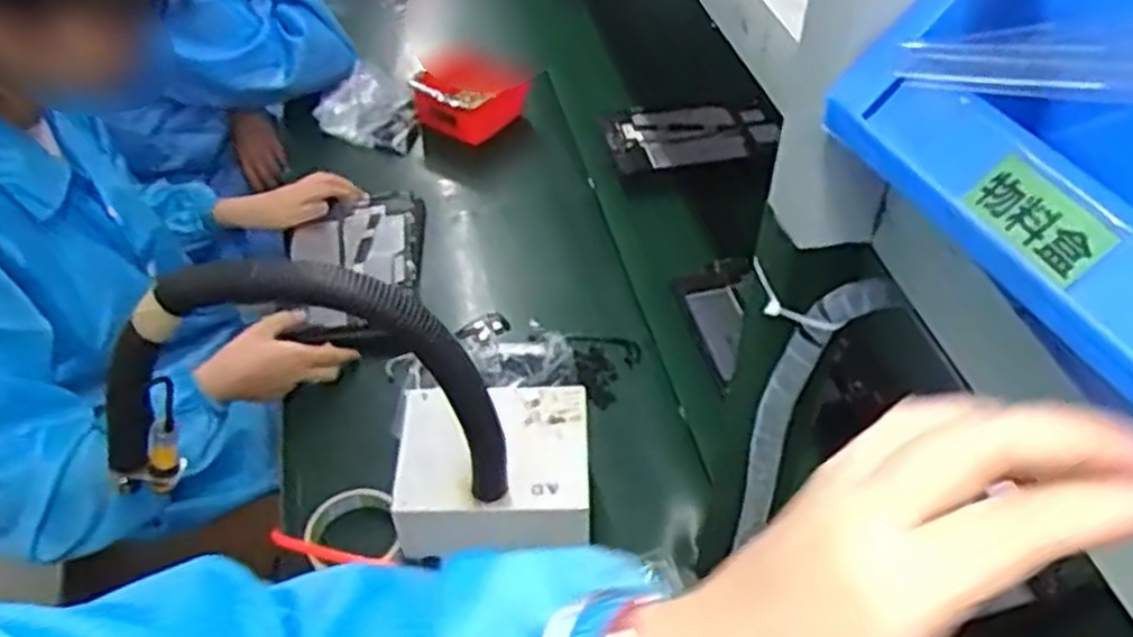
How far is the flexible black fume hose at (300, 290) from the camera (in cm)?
64.4
